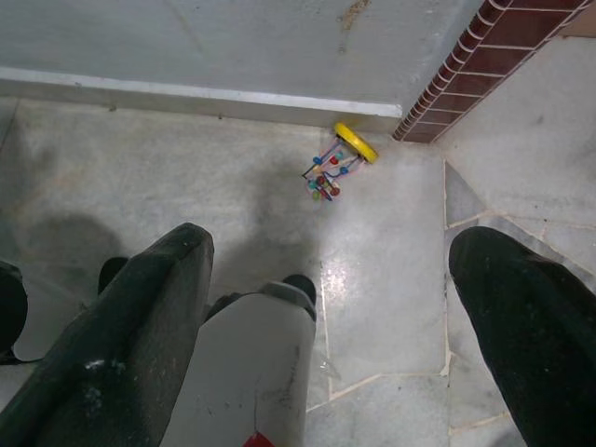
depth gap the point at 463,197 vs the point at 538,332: 22.6 in
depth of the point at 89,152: 26.2 in
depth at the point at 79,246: 26.0 in
